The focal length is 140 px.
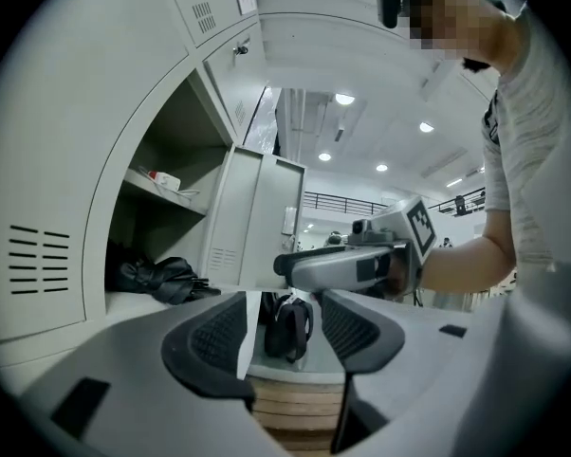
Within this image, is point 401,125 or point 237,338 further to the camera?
point 401,125

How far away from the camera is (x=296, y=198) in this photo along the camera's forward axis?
0.463 m

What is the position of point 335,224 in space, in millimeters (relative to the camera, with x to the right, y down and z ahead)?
(2158, -182, 6010)

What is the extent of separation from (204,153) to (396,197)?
305.23 inches

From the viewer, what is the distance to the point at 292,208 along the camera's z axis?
1.479 ft

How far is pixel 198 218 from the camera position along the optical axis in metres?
0.409

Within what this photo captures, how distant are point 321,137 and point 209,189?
5238 millimetres

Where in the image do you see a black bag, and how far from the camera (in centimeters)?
[289,329], 84.6 centimeters

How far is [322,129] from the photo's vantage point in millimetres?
4052

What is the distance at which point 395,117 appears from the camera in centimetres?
275.9

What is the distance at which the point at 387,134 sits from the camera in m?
3.392

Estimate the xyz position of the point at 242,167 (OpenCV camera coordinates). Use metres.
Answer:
(-0.132, -0.186, 0.406)

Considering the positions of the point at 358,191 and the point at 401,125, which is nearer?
the point at 401,125

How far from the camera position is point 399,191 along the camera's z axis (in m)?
5.679

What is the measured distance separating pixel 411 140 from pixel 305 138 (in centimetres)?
359.4

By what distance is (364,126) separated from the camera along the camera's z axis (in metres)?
3.455

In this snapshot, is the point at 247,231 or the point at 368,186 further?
the point at 368,186

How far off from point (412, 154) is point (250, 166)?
6.110 m
